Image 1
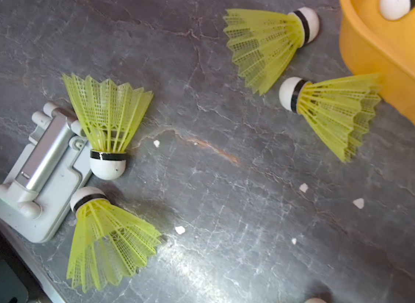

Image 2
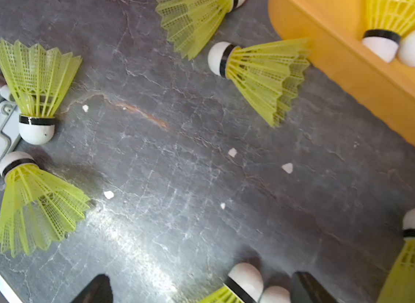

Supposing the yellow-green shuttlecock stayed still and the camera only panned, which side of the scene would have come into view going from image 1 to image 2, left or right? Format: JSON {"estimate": "right"}
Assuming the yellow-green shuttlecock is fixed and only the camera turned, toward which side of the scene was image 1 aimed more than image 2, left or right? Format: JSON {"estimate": "left"}
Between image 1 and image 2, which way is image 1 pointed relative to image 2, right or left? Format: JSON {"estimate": "left"}
